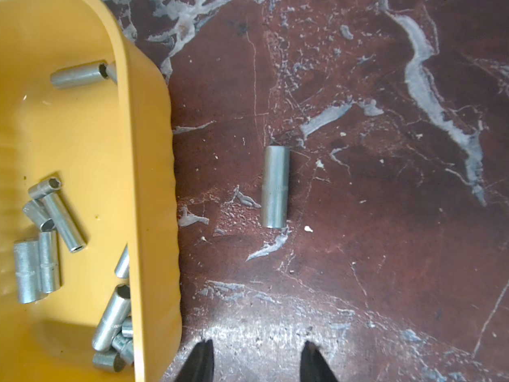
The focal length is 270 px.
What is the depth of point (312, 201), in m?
0.180
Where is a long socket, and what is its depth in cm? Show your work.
Pixel: (53, 203)
Edge pixels: (47, 194), (79, 250)
Size in the image = √((79 − 47)² + (250 − 194)²) = 64 px
Physical size ≈ 4.9 cm
Distance from the camera = focal length × physical size ÷ size in the image = 270 × 4.9 ÷ 64 = 20.7 cm
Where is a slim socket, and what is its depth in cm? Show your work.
Pixel: (47, 237)
Edge pixels: (47, 231), (51, 292)
Size in the image = √((51 − 47)² + (292 − 231)²) = 61 px
Physical size ≈ 4.6 cm
Distance from the camera = focal length × physical size ÷ size in the image = 270 × 4.6 ÷ 61 = 20.4 cm
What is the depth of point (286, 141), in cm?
18.2
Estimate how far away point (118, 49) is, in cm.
13.3
